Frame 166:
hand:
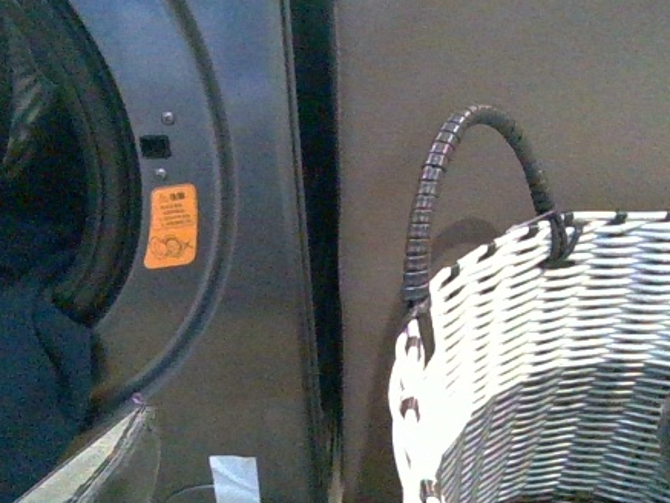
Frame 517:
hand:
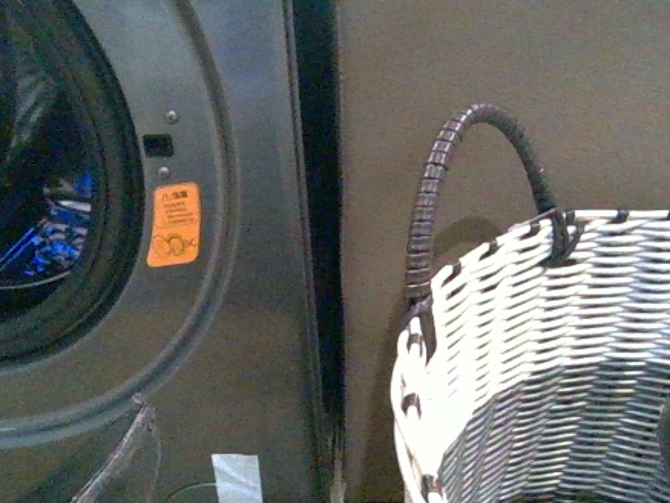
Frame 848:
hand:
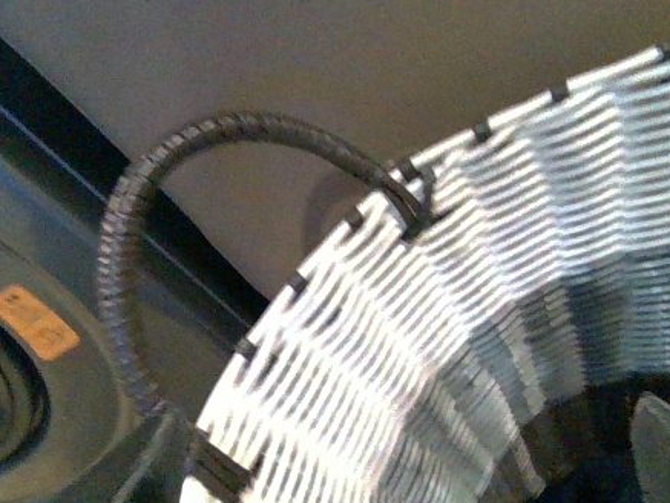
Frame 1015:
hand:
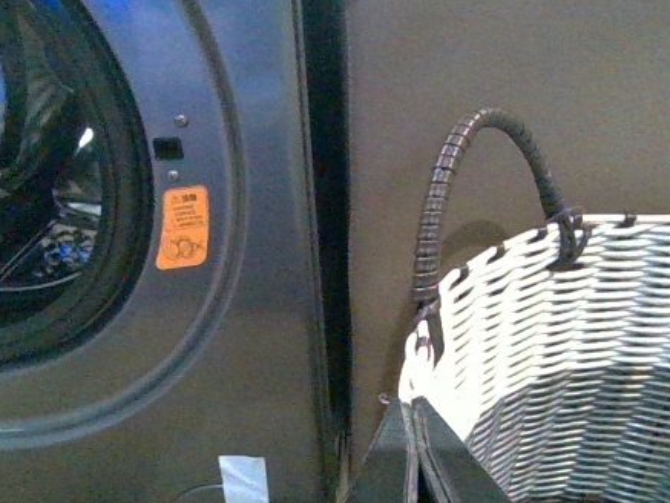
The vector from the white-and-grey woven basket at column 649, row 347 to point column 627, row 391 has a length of 4 cm.
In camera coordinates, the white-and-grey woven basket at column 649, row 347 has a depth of 42 cm.
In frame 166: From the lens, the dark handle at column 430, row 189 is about 27 cm away.
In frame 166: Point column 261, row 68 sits 36 cm from the camera.
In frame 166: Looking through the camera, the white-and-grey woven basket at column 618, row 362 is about 43 cm away.
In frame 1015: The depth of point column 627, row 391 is 44 cm.
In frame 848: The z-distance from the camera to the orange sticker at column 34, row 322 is 37 cm.
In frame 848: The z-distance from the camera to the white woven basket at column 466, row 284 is 31 cm.
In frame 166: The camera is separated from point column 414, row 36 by 37 cm.
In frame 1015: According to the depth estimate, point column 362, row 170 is 42 cm from the camera.
